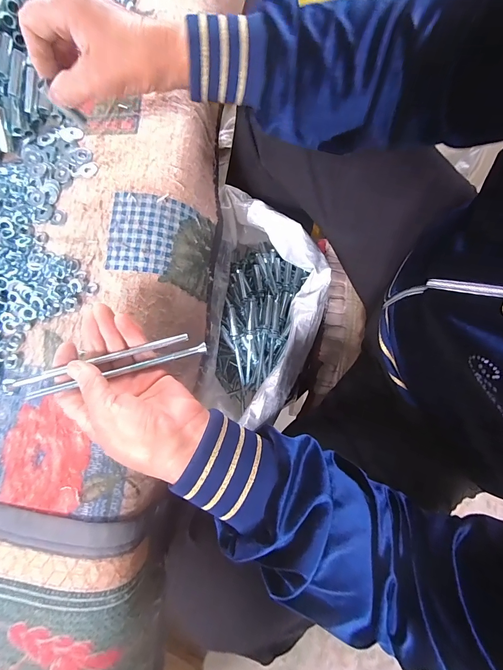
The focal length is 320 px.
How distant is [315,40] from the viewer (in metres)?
0.25

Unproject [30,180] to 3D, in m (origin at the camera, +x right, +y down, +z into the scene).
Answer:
(-0.234, -0.165, 0.336)

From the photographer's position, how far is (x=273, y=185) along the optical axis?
43.8 centimetres

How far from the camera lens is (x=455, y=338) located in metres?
0.23

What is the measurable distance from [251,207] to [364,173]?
15.1 cm

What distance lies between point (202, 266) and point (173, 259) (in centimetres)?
4.3

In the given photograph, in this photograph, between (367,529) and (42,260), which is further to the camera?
(42,260)

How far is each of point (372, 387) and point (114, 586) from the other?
1.057 ft

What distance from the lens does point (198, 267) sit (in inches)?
14.24

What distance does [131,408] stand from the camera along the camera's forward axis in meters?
0.23

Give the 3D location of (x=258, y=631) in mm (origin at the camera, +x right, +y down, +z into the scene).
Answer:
(6, 254, 279)

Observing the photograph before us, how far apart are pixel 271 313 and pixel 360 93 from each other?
28.6 centimetres

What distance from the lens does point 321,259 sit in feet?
1.38

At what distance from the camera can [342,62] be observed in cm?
26.2

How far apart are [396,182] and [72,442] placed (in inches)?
17.08

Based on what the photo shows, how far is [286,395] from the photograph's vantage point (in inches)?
16.62

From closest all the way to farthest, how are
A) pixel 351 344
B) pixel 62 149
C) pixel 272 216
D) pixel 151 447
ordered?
pixel 151 447 → pixel 62 149 → pixel 272 216 → pixel 351 344

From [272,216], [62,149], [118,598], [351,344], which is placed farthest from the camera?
[351,344]

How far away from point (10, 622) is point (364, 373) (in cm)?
41.5

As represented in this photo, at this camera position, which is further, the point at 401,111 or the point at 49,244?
the point at 49,244

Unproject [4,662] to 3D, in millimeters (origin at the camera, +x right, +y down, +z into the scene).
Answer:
(-199, 264, 263)

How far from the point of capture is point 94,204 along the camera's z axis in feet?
1.10

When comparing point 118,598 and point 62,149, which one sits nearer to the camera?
point 118,598
